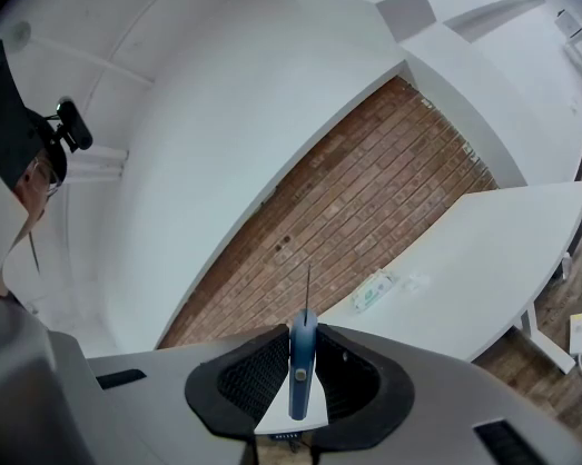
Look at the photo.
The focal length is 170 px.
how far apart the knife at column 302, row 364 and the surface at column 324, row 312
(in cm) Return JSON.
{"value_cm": 83.2}
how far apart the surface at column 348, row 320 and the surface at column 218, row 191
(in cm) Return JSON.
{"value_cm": 83.6}
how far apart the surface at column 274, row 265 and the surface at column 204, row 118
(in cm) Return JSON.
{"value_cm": 93.6}
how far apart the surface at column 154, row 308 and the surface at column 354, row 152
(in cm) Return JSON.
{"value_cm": 191.3}
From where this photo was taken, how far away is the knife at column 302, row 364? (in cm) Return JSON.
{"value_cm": 9.5}
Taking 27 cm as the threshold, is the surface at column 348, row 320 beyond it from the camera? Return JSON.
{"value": true}
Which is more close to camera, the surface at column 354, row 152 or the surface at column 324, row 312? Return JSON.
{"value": "surface at column 354, row 152"}
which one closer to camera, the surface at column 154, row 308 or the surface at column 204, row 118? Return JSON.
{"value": "surface at column 204, row 118"}
